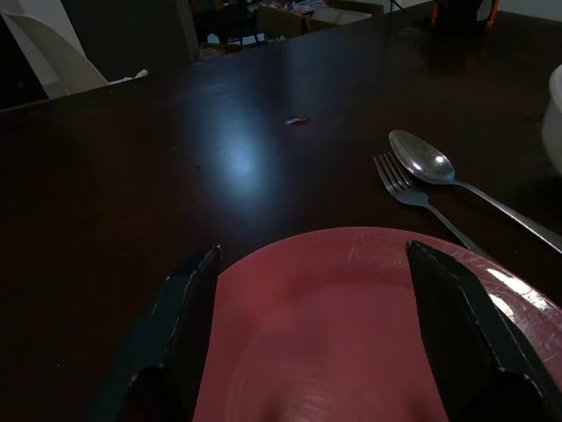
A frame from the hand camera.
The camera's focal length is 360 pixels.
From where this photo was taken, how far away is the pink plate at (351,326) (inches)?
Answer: 7.5 inches
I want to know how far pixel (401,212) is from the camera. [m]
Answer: 0.271 meters
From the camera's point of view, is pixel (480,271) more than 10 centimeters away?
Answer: Yes
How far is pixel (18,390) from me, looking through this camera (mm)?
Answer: 192 millimeters
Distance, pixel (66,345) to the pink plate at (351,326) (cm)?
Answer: 16.6 centimeters
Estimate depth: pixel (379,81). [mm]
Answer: 466 millimeters
